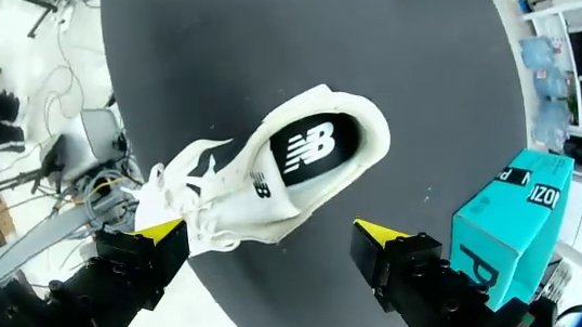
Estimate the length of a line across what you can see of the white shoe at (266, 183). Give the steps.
True size ≈ 7.6 cm
Endpoints: (247, 140), (289, 233)
Size in the image = √((289 - 247)² + (233 - 140)²) = 102 px
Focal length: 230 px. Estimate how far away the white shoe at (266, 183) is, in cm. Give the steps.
Depth = focal length · true size / size in the image = 230 · 7.6 / 102 = 17.1 cm
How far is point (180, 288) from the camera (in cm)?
112.9
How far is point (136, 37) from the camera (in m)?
0.241
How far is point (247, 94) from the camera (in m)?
0.252
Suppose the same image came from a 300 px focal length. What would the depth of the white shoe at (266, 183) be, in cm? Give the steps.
Depth = focal length · true size / size in the image = 300 · 7.6 / 102 = 22.4 cm
